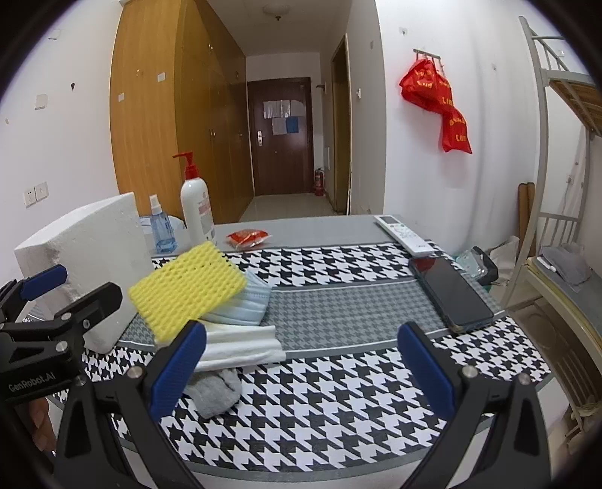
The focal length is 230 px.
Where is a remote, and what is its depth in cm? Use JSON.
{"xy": [405, 233], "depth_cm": 41.5}
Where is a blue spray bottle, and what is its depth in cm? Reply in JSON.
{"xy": [160, 229], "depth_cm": 41.4}
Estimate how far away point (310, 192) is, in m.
3.83
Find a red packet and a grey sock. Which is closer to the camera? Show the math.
Red packet: at (248, 237), depth ≈ 41.5 cm
Grey sock: at (216, 391), depth ≈ 16.2 cm
Comparison: 16.2 < 41.5
Answer: grey sock
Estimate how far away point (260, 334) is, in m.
0.21
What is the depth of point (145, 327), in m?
0.24
